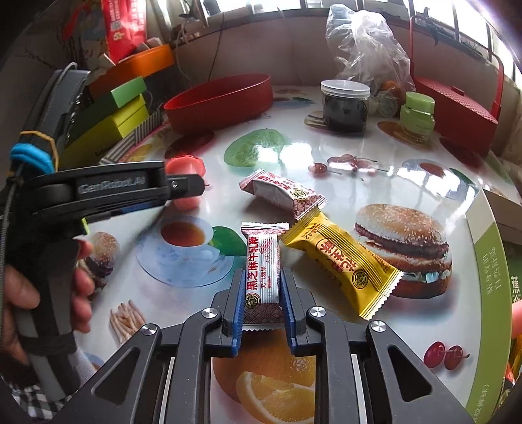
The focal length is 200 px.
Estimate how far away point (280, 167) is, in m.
0.203
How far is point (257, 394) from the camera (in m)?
0.084
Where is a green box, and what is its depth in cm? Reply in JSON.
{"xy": [122, 95], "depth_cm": 27.6}
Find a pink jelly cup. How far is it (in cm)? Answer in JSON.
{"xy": [185, 164], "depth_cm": 17.9}
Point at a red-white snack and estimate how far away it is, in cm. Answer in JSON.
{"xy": [285, 193], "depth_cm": 15.3}
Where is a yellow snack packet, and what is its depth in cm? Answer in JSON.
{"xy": [367, 279], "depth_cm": 10.3}
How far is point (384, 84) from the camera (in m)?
0.232
